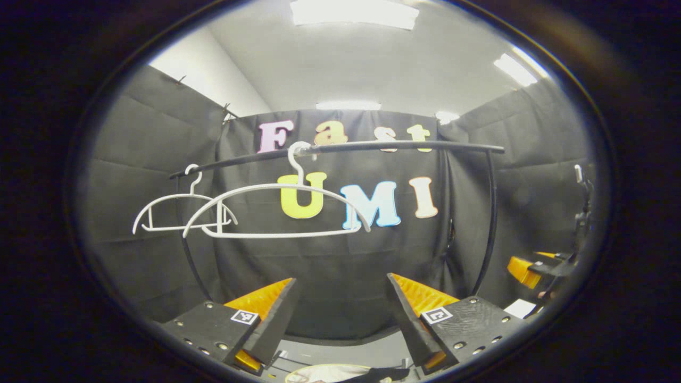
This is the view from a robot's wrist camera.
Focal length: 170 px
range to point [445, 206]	0.838 metres
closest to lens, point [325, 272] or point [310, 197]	point [325, 272]
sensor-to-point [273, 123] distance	1.164 metres
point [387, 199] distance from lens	0.901 metres
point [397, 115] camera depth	1.017 metres
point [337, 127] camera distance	1.074 metres
